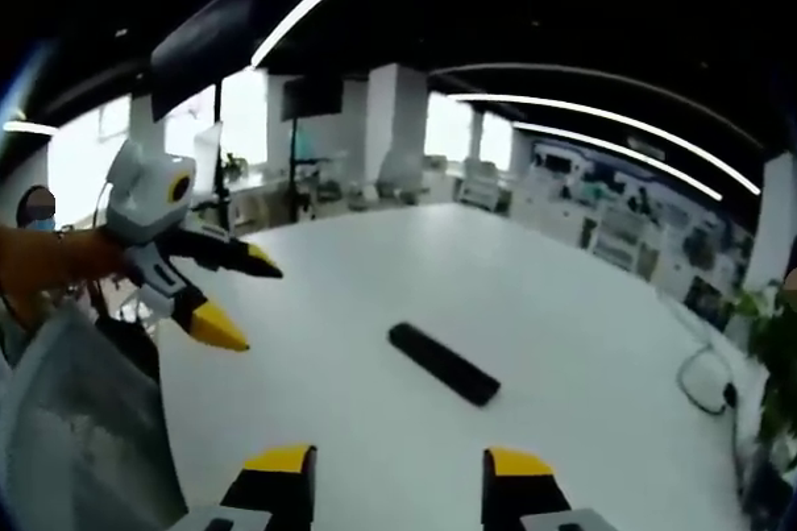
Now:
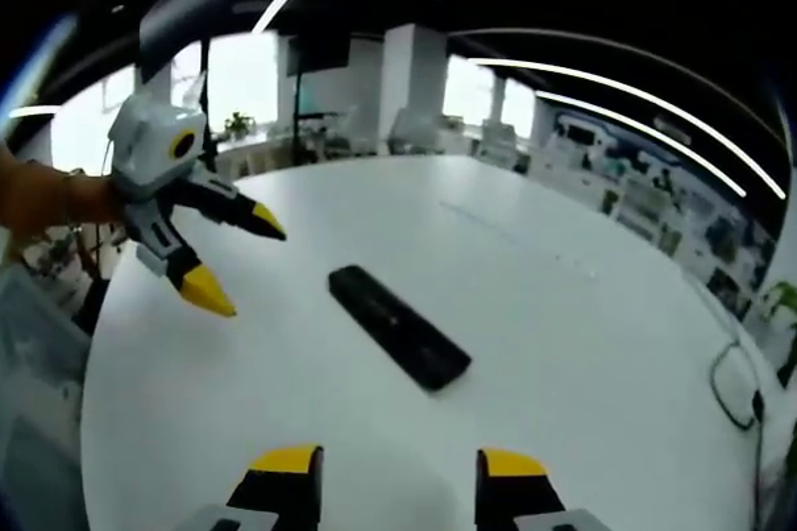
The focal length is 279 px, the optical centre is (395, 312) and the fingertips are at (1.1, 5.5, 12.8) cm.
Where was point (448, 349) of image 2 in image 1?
[474, 374]
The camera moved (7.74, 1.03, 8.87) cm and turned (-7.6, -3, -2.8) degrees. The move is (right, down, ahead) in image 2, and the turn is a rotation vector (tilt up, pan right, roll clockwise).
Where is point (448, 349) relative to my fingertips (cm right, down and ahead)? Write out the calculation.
Match in image 1: (474, 374)
Lens distortion: too large to triangulate
Estimated depth ≈ 19.7 cm
Right of the camera = (x − centre x) × depth / focal length = (448 − 395) × 19.7 / 279 = 3.7 cm
Down from the camera = (y − centre y) × depth / focal length = (349 − 312) × 19.7 / 279 = 2.6 cm
From the fingertips = (right, down, depth) − fingertips = (3.7, 2.6, 19.7) − (1.1, 5.5, 12.8) = (2.6, -2.9, 6.9) cm
Between the fingers? no
